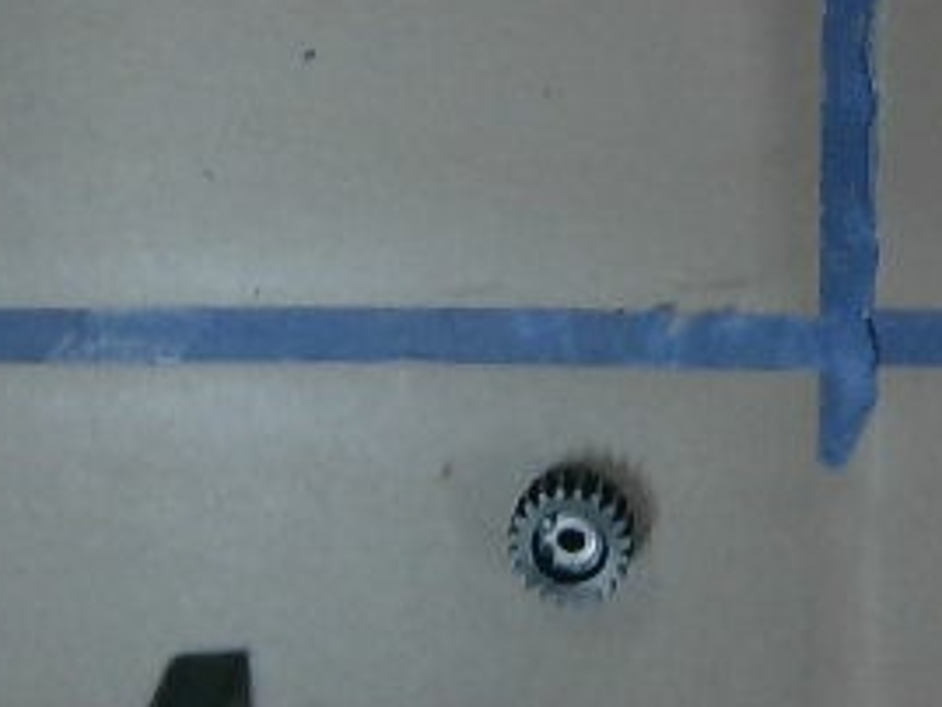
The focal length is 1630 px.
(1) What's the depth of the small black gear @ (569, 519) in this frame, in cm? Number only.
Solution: 28.2
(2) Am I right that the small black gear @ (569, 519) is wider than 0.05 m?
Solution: no
